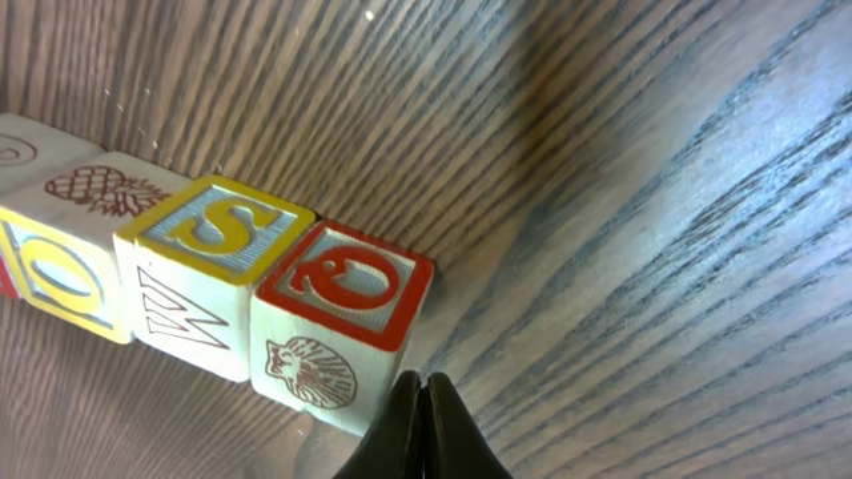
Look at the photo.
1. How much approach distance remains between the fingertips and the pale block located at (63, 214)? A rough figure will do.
1 centimeter
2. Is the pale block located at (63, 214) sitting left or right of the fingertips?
left
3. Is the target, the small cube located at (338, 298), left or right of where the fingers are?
left
